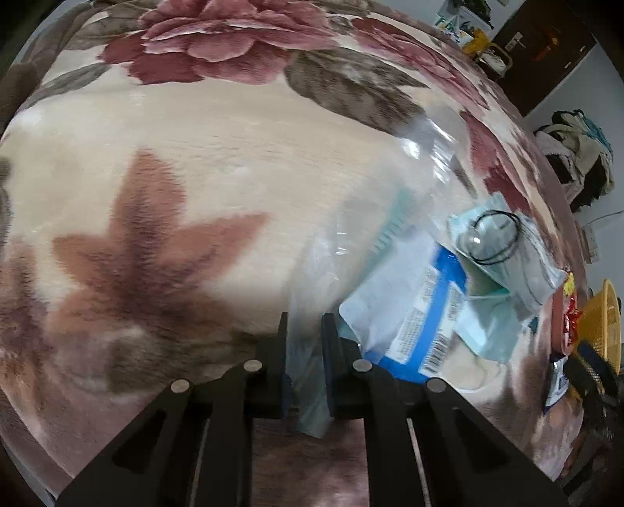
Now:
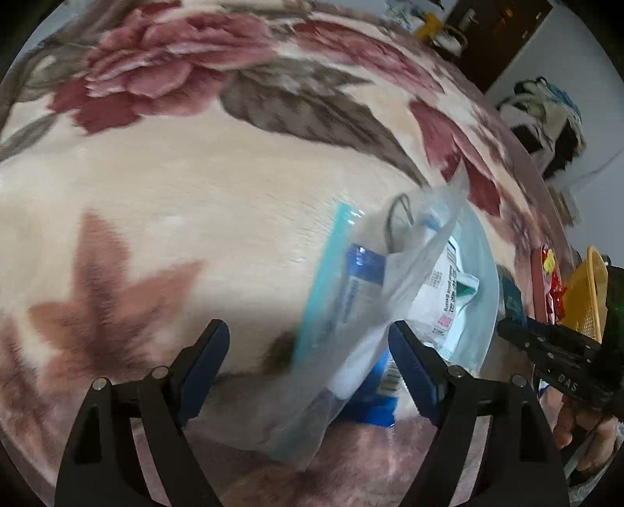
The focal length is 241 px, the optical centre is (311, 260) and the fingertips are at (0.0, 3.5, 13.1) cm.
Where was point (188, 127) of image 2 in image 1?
[251, 93]
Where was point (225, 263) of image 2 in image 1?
[290, 221]
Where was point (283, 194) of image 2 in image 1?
[352, 166]
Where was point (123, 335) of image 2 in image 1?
[163, 279]
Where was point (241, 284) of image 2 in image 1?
[304, 244]
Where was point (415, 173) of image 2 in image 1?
[464, 177]
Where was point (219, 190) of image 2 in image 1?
[288, 150]
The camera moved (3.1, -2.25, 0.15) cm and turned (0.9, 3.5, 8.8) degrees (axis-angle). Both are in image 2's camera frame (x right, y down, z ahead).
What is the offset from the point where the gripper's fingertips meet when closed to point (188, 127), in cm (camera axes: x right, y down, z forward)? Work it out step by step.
Match in image 1: (251, 93)
Lens distortion: too large to triangulate
Depth ~ 21.5 cm
Right of the camera ~ -13.9 cm
Down from the camera ~ -15.0 cm
From the fingertips = (right, down, depth) - fingertips = (-13.9, -15.0, 21.5) - (0.0, 3.5, 13.1) = (-13.9, -18.5, 8.4) cm
Is that point where the fingertips would close? no
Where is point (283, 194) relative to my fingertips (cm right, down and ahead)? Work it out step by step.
Match in image 1: (352, 166)
Lens distortion: small
Without the rotation = (352, 166) rotated by (-0.9, -3.5, -8.8) degrees = (323, 167)
Disparity in x = 323 - 283 = 40 px
Pixels from centre = 323 - 311 = 12 px
Depth = (focal length * move right - pixels from centre * move ahead) / disparity = (241 * 3.1 - 12 * 0.15) / 40 = (747.1 - 1.8) / 40 = 745.3 / 40 = 18.6 cm
Right of the camera = (x - centre x) * depth / focal length = (283 - 311) * 18.6 / 241 = -2.2 cm
Down from the camera = (y - centre y) * depth / focal length = (194 - 260) * 18.6 / 241 = -5.1 cm
From the fingertips = (right, down, depth) - fingertips = (-2.2, -5.1, 18.6) - (0.0, 3.5, 13.1) = (-2.2, -8.6, 5.5) cm
Is that point where the fingertips would close? no
